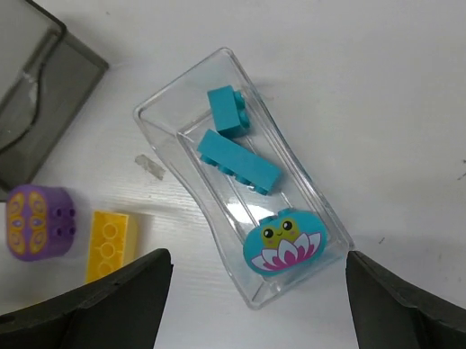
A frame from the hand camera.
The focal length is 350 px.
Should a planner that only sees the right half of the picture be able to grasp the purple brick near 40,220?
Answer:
No.
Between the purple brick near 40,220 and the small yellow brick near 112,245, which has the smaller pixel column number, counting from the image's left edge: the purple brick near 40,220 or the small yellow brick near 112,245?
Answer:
The purple brick.
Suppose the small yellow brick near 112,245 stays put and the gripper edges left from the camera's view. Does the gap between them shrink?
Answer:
Yes.
